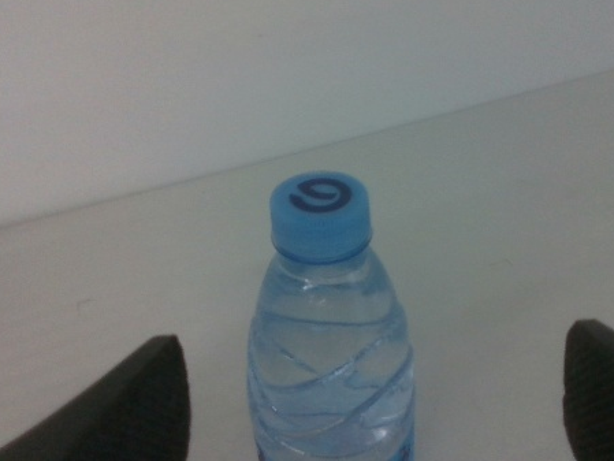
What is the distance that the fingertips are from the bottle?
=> 9.2cm
